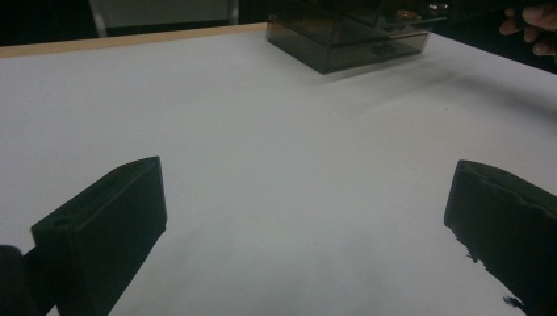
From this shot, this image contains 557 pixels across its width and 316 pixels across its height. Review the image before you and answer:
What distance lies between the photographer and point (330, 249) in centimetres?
17.2

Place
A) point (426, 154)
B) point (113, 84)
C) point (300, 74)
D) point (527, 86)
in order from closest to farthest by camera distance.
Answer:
point (426, 154)
point (113, 84)
point (300, 74)
point (527, 86)

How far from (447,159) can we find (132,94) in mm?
306

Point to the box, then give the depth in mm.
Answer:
(348, 36), 354 mm

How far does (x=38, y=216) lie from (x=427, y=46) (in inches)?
23.13

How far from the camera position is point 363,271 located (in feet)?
0.537

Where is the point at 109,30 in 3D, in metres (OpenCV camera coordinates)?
(-0.876, -0.660, 1.468)

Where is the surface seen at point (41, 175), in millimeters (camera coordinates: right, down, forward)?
(-160, 12, 191)

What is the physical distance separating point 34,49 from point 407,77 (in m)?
0.479

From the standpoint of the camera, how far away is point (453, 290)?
0.528 ft

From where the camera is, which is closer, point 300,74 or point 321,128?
point 321,128

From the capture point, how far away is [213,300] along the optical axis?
14.3cm

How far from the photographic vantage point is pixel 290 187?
0.683ft

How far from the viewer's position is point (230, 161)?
0.732 ft

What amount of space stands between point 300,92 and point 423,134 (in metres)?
0.137

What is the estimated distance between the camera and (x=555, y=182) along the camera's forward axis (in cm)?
24.8

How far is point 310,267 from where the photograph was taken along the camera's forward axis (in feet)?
0.531
